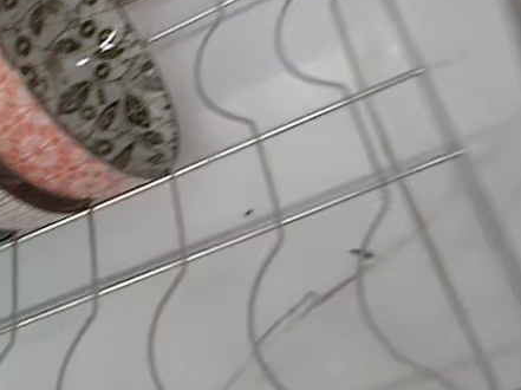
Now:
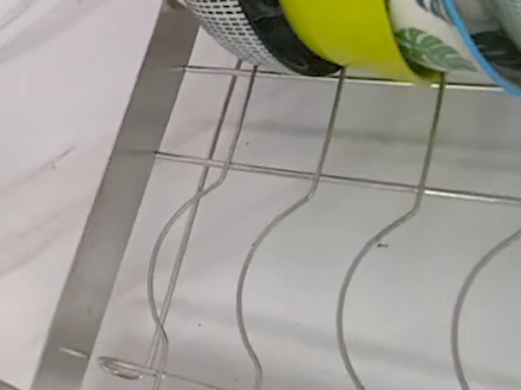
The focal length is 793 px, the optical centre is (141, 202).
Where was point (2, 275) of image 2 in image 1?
out of view
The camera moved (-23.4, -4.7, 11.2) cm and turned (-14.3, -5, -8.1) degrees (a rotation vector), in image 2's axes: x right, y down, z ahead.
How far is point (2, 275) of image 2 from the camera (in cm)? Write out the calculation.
Match in image 1: out of view, so can't triangulate
Depth: about 40.0 cm
